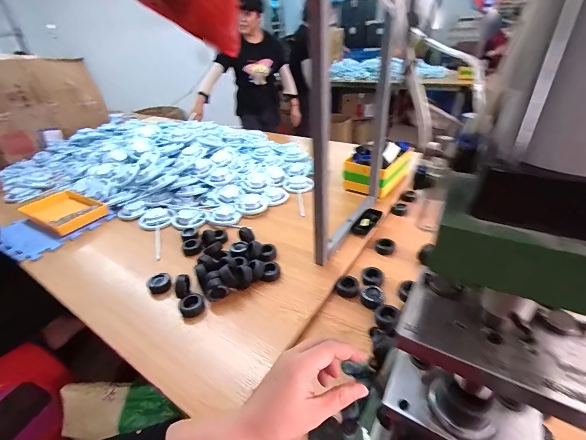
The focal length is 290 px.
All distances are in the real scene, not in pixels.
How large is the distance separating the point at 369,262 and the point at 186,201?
2.106ft

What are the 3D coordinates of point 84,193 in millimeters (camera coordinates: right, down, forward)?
(-858, -109, 1197)

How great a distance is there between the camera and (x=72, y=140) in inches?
88.10

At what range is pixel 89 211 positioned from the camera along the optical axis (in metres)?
1.018

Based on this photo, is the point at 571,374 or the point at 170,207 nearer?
the point at 571,374

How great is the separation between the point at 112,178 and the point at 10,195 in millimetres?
606

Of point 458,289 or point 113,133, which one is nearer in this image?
point 458,289

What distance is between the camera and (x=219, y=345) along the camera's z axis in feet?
1.685

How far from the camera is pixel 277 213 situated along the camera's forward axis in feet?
3.008

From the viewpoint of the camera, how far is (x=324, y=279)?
0.643 m

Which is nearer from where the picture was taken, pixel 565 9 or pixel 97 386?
pixel 565 9

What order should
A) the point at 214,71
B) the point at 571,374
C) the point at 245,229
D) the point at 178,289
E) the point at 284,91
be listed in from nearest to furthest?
the point at 571,374 < the point at 178,289 < the point at 245,229 < the point at 214,71 < the point at 284,91

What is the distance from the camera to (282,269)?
26.11 inches

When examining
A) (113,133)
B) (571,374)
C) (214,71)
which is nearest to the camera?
(571,374)

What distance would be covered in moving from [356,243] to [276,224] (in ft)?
0.897

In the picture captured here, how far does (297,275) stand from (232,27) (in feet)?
1.597

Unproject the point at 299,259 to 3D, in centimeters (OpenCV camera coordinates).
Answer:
(1.6, 9.2, 68.4)

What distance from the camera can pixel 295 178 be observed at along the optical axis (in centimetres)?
112.2

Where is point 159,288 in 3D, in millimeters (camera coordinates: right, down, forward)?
(-300, 154, 652)

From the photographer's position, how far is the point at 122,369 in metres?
1.543

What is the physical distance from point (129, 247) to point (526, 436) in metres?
0.916

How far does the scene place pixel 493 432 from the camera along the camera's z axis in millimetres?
277

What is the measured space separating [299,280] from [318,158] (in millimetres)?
272
